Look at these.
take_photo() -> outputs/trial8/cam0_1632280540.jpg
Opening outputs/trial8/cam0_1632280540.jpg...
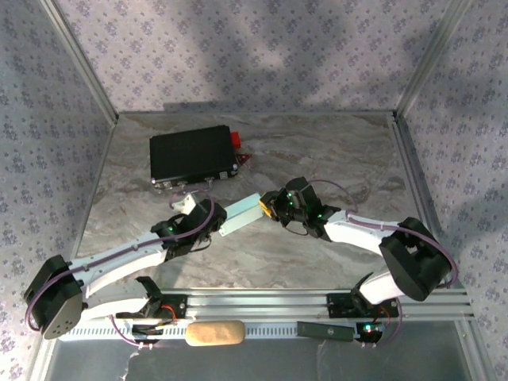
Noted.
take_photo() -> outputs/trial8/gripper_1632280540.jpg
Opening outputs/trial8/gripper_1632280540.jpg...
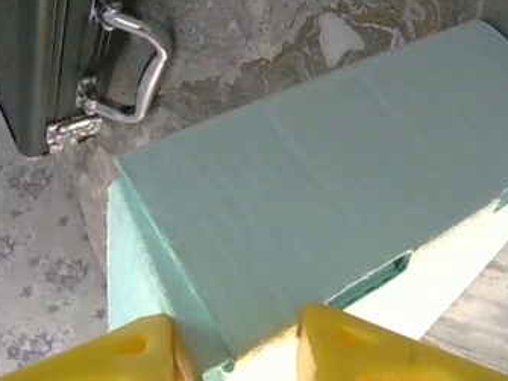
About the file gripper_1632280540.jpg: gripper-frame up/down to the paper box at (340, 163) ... Up 1.7 cm.
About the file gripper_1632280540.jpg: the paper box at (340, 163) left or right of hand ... Right.
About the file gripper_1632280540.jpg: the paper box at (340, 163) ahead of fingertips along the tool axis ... 2.7 cm.
